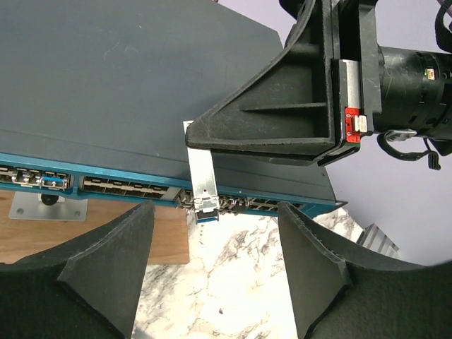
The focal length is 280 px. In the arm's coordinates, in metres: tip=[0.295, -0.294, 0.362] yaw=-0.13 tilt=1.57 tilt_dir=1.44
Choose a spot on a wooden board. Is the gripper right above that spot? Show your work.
Wooden board: pixel (24, 238)
Where the gripper would land: (212, 211)
Error right in the image ~ -0.160 m
Error up in the image ~ 0.097 m, after correcting for the viewing angle (in raw pixels, the point is below the landing spot)
Image right, in the arm's axes = (cos(yaw), sin(yaw)) = (cos(-0.13), sin(-0.13)) = (0.992, -0.130)
Image up, in the arm's axes = (-sin(yaw), cos(yaw)) = (0.130, 0.992)
Move = error right * image right + error up * image up = -0.160 * (0.992, -0.130) + 0.097 * (0.130, 0.992) = (-0.146, 0.117) m
Goal = tip + move = (0.295, -0.294) + (-0.146, 0.117) = (0.149, -0.177) m
Length of the move = sqrt((-0.146)**2 + 0.117**2) = 0.187 m
Lined up (within 0.02 m)? 0.187 >= 0.02, so no
